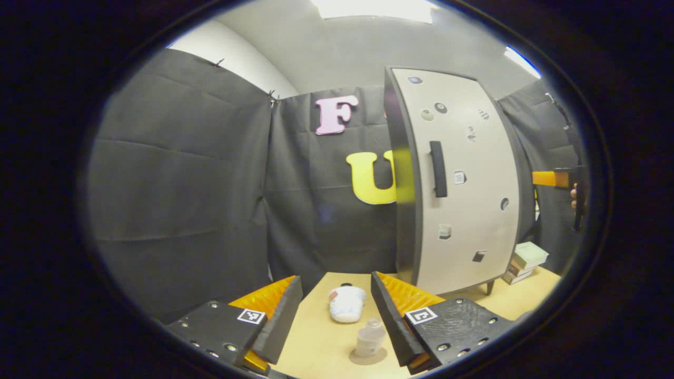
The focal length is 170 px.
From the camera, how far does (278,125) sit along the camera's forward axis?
3.419 feet

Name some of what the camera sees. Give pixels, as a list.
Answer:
- coaster (369, 359)

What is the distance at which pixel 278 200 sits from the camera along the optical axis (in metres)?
0.896

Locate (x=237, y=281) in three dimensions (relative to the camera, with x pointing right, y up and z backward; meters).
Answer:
(-0.478, -0.486, -0.601)

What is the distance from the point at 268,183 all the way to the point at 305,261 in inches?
21.62

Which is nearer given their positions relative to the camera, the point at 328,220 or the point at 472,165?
the point at 472,165

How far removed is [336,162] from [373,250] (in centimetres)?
56.2

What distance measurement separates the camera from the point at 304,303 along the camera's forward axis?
20.36 inches

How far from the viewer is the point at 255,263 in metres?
0.753

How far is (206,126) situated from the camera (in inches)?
23.40

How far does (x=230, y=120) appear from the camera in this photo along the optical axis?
0.745 m

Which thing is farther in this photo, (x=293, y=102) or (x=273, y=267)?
(x=293, y=102)

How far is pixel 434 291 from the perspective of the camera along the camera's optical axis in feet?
0.956

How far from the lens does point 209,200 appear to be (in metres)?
0.600

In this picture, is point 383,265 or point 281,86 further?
point 281,86

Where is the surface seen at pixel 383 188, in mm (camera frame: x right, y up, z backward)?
(240, 23, -827)

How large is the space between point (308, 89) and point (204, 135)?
2.816m

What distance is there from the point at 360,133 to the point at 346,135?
8.4 centimetres
